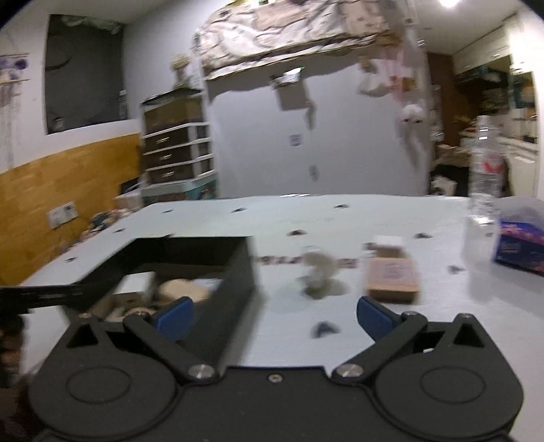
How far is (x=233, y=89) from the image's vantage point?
112.5 centimetres

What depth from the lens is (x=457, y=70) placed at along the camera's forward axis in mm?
1981

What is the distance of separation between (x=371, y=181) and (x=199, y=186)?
0.84 m

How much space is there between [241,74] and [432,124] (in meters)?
0.96

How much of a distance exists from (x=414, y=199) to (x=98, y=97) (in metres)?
1.69

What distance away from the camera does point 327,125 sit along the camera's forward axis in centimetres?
108.8

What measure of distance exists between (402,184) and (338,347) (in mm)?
1082

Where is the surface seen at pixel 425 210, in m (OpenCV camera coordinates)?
(0.325, -0.056, 0.491)

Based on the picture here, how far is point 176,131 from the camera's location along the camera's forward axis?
1080 millimetres

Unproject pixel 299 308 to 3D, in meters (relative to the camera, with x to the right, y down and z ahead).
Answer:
(0.024, 0.080, 0.272)

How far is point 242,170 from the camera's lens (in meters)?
1.30

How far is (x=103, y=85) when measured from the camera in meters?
1.08

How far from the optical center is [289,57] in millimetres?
951

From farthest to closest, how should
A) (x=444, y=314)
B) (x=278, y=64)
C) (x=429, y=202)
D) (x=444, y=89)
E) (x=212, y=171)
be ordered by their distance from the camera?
(x=444, y=89), (x=212, y=171), (x=278, y=64), (x=429, y=202), (x=444, y=314)

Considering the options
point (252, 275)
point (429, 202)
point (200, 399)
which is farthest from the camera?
point (429, 202)

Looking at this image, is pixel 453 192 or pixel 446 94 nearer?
pixel 453 192

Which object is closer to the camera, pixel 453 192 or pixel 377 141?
pixel 453 192

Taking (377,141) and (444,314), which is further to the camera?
(377,141)

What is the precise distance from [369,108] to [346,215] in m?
0.77

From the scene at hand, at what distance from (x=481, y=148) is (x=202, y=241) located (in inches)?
20.92

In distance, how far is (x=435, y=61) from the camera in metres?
2.10

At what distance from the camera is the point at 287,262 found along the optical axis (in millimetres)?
368

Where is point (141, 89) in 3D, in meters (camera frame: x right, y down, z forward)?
(-0.854, -0.918, 1.225)
